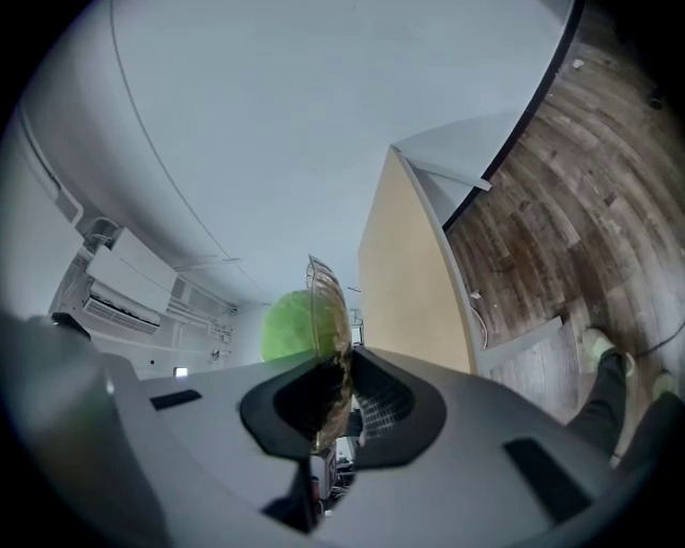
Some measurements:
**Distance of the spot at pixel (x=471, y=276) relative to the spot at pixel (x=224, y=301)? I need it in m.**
Roughly 3.89 m.

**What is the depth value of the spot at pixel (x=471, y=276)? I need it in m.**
Roughly 0.95 m.

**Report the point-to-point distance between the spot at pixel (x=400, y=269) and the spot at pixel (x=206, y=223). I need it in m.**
Roughly 1.52 m.

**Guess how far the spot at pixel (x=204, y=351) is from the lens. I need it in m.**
Roughly 2.16 m.

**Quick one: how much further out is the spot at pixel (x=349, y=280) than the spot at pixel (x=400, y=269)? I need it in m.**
Roughly 1.64 m.

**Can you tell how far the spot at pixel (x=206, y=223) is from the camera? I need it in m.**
Roughly 1.08 m.

